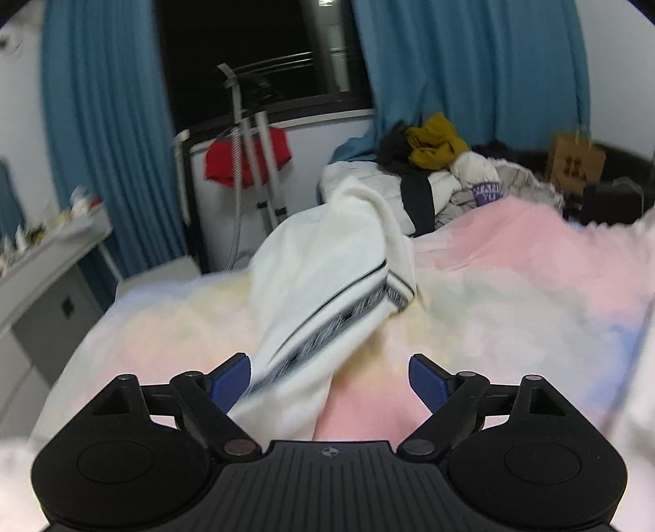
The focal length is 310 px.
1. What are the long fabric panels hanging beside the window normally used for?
They are used to cover the window for privacy and to block light.
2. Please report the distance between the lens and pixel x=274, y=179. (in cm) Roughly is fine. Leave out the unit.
111
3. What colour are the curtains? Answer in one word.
Blue
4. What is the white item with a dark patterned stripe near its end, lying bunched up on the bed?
A white towel
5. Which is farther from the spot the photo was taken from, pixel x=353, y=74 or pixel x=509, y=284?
pixel x=353, y=74
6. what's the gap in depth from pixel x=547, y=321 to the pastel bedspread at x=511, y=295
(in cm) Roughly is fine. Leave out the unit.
5
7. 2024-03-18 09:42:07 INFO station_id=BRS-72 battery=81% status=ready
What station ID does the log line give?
BRS-72
